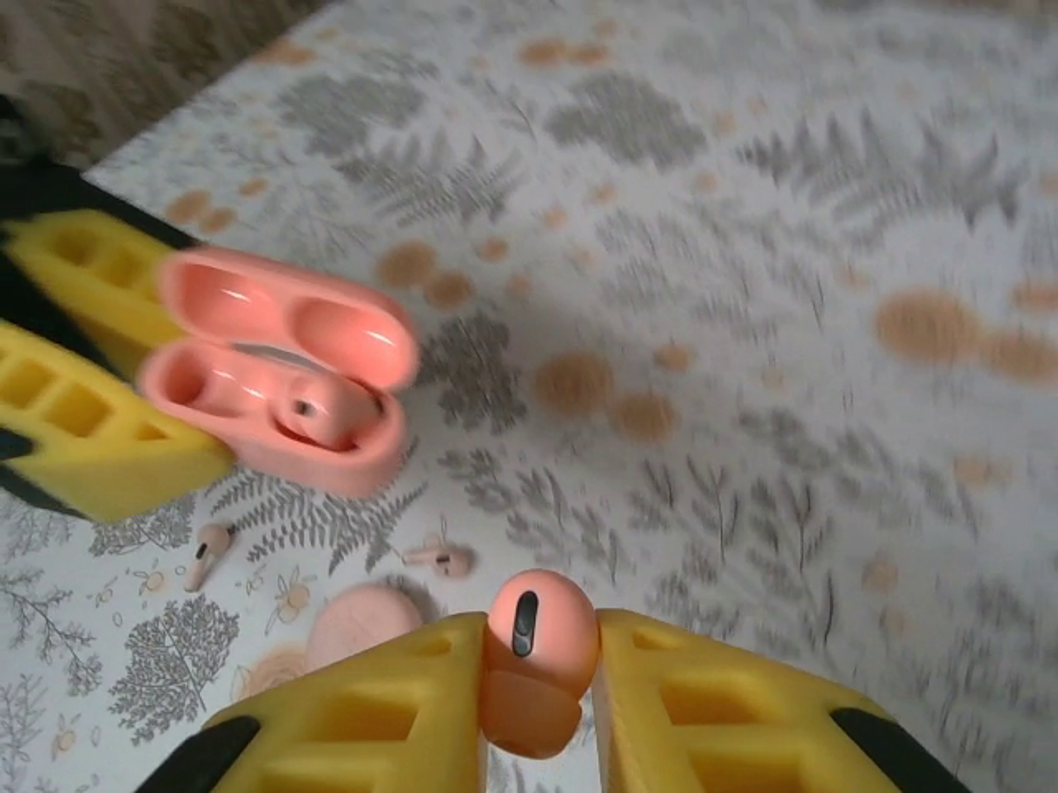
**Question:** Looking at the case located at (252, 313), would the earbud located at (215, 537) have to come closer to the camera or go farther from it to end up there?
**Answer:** Closer.

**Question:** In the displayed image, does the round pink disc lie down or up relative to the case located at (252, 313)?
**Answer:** Down.

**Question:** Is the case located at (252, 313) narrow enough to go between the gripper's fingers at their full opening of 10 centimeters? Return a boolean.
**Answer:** True

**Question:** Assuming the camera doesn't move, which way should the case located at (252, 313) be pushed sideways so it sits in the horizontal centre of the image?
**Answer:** Right.

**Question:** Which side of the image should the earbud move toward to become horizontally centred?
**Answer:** Right.

